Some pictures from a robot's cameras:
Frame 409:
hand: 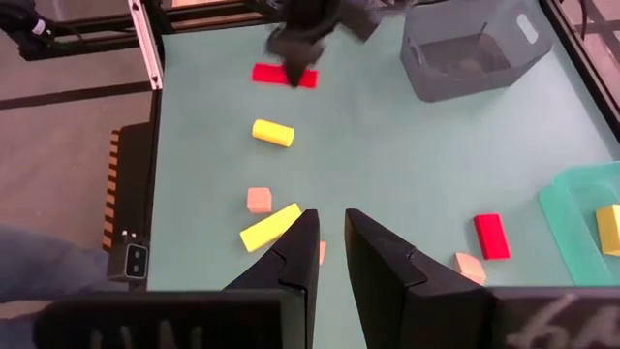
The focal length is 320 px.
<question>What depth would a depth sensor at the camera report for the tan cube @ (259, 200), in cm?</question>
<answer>44.6</answer>
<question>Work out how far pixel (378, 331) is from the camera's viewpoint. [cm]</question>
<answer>7.6</answer>
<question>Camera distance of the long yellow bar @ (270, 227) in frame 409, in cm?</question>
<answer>43.9</answer>
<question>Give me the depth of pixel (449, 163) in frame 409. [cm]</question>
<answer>48.1</answer>
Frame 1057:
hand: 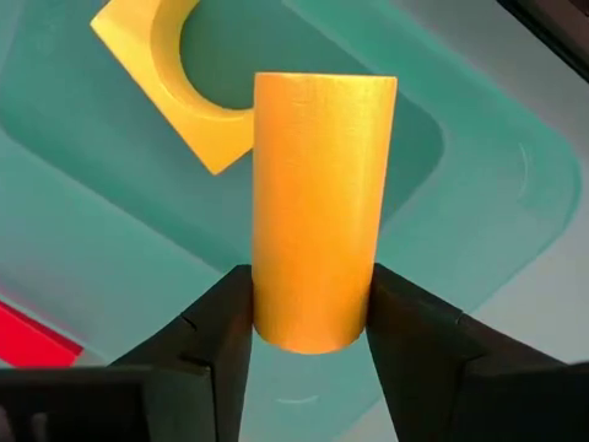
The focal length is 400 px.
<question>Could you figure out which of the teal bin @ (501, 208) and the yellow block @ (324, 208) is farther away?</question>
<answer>teal bin</answer>
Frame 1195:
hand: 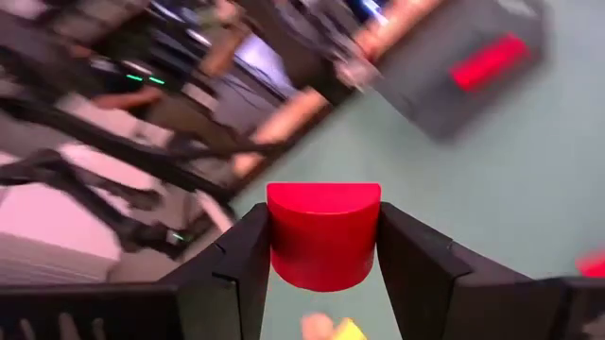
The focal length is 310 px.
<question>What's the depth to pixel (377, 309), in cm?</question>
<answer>39.7</answer>
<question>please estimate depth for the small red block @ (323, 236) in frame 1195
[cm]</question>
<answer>8.5</answer>
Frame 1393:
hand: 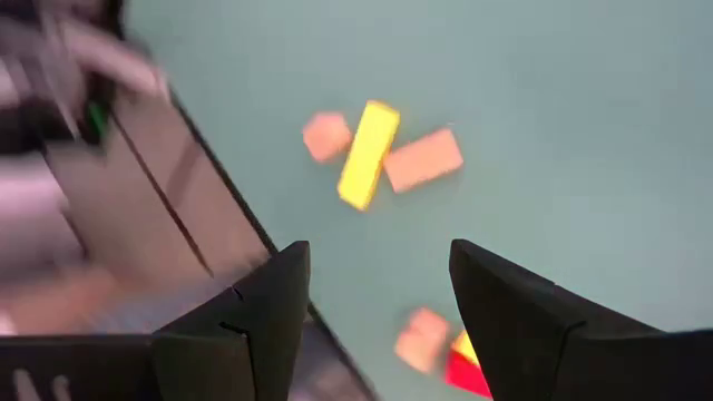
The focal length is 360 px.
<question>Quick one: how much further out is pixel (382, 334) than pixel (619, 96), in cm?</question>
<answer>15.6</answer>
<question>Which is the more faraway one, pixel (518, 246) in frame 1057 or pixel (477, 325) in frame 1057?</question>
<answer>pixel (518, 246) in frame 1057</answer>
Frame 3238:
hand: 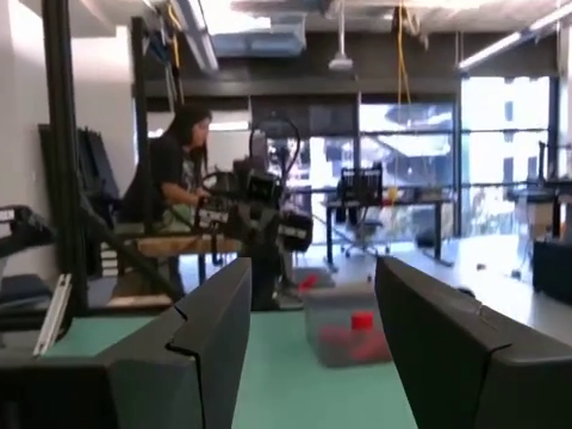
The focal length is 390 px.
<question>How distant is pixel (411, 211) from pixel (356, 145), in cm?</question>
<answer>107.9</answer>
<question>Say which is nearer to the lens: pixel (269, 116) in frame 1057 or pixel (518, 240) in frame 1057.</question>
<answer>pixel (269, 116) in frame 1057</answer>
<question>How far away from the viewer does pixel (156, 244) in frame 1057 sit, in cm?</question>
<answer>18.5</answer>
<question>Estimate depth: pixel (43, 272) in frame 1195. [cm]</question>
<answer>323.8</answer>
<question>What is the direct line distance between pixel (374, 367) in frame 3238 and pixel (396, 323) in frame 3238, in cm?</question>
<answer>50.9</answer>
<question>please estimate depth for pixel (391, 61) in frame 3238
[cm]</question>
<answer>488.2</answer>
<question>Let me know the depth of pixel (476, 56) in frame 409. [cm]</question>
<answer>55.6</answer>
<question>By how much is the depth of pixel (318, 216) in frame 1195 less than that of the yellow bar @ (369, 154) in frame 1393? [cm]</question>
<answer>23.1</answer>
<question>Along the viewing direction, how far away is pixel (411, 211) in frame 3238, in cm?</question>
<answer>485.1</answer>
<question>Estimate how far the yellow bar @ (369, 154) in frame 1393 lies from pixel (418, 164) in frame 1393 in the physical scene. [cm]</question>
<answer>4.5</answer>
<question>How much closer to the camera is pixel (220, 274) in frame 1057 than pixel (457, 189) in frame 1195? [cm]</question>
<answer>20.5</answer>
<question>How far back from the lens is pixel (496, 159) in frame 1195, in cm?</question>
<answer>37.6</answer>
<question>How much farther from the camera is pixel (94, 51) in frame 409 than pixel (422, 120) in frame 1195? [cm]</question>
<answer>14.4</answer>
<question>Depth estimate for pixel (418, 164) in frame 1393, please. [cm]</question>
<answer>29.5</answer>
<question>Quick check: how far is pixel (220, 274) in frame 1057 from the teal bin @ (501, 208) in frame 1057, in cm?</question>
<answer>12.8</answer>
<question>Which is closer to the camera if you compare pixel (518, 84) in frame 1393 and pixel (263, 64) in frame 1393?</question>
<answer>pixel (518, 84) in frame 1393</answer>
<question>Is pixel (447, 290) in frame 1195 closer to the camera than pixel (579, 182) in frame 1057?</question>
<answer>yes</answer>
